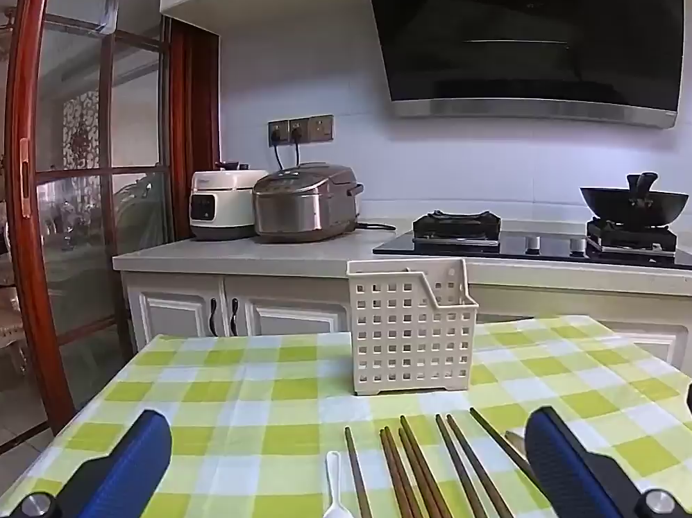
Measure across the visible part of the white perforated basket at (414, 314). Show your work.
Physical size ≈ 14.2 cm
Edge pixels: (351, 328), (476, 322)
Size in the image = √((476 - 351)² + (328 - 322)²) = 125 px
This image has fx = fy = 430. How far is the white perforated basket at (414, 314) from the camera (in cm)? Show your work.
Depth = focal length × physical size / size in the image = 430 × 14.2 / 125 = 48.8 cm
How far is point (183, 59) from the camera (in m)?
1.429
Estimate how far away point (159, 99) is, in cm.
143.0
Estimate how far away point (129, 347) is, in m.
1.393
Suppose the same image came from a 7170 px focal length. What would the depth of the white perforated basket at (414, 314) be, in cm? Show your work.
Depth = focal length × physical size / size in the image = 7170 × 14.2 / 125 = 814.5 cm
